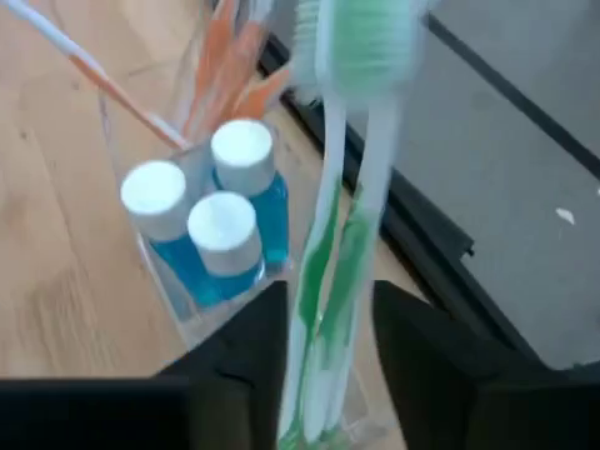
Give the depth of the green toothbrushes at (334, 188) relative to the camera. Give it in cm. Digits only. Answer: 11.5
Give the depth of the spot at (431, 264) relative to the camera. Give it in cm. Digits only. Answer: 20.7
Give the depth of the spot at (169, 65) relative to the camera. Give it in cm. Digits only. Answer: 29.6
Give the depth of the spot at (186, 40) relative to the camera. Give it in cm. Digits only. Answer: 30.9
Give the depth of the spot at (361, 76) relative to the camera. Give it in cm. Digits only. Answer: 9.8
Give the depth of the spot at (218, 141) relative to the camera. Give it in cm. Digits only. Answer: 14.0
